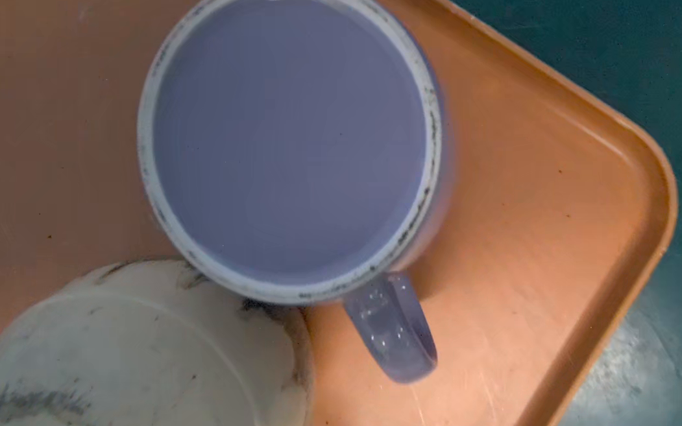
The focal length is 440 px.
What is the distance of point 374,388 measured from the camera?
194mm

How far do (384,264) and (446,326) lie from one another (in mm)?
99

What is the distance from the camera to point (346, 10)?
98 mm

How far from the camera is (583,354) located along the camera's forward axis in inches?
6.67

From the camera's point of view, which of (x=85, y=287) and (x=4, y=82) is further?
(x=4, y=82)

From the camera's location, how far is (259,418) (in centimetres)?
14.1

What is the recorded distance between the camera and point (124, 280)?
0.478 ft

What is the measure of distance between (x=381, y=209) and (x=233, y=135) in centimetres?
3.9

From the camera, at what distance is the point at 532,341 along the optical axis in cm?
17.7

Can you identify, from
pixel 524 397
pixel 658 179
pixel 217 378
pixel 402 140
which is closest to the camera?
pixel 402 140

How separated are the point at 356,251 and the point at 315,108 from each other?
0.032 metres

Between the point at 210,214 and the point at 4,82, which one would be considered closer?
the point at 210,214

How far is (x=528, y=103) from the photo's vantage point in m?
0.172

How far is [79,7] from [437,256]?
0.604ft

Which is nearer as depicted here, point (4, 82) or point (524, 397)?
point (524, 397)

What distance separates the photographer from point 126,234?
0.704 feet

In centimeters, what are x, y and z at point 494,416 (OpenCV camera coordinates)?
(6.9, 8.4, 18.3)

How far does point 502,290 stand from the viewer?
0.179 meters

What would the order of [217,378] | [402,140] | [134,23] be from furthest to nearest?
[134,23] > [217,378] > [402,140]

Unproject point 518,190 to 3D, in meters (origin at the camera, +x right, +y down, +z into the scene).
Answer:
(0.076, -0.008, 0.175)

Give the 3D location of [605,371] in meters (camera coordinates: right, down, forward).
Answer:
(0.117, 0.066, 0.173)

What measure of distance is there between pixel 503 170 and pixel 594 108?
4.3cm

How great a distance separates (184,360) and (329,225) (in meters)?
0.063
